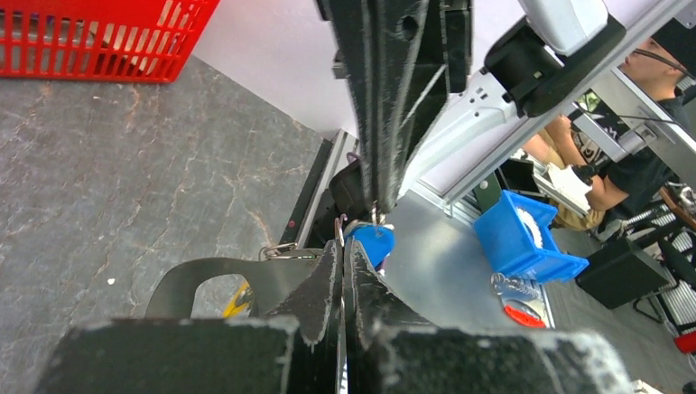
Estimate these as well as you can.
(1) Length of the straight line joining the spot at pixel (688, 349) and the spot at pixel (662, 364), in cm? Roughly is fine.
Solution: 61cm
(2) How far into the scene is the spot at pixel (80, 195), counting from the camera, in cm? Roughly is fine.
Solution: 45cm
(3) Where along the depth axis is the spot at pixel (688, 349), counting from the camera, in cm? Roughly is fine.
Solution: 310cm
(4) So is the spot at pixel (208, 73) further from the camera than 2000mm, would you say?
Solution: No
